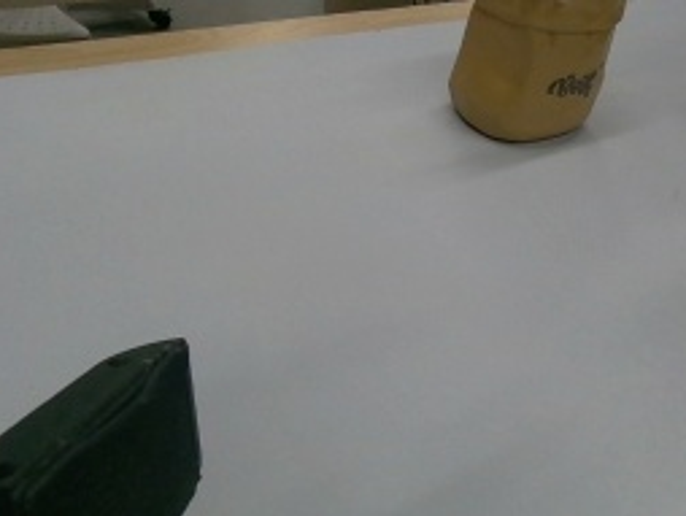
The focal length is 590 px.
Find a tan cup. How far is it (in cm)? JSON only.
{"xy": [525, 79], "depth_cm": 29.7}
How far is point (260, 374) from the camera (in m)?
0.19
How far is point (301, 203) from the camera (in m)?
0.26
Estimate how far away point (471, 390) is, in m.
0.20
